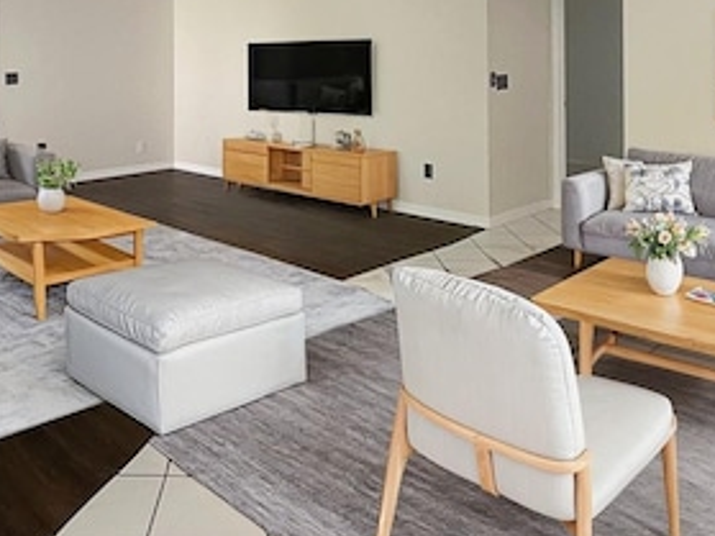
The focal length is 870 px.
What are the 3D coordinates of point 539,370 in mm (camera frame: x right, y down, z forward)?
(417, 242, 2061)

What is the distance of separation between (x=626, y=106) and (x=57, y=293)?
4.35 metres

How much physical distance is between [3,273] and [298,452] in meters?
3.31

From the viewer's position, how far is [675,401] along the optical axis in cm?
388

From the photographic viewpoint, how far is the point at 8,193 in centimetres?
663

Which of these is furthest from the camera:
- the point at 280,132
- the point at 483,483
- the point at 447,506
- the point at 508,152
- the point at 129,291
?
the point at 280,132

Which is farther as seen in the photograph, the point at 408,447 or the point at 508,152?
the point at 508,152

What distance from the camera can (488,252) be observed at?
690 cm

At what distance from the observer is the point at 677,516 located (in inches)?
106

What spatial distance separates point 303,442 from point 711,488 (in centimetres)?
143

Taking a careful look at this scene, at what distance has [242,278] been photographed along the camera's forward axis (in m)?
3.82

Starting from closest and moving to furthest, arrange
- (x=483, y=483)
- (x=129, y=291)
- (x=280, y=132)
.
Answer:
(x=483, y=483), (x=129, y=291), (x=280, y=132)

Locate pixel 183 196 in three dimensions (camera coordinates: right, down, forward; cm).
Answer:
(-185, -74, 907)

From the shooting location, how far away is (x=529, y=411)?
2111 millimetres

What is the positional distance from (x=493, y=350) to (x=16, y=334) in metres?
3.14

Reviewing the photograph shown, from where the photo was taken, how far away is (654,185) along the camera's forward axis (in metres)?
5.96

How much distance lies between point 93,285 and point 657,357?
2480 millimetres

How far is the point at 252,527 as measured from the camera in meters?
2.68

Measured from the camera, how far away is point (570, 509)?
2.12 metres

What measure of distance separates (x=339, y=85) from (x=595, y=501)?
7.13 meters

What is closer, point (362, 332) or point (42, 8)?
point (362, 332)

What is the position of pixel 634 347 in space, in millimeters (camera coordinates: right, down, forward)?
(1305, 389, 4274)

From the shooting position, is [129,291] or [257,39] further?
[257,39]
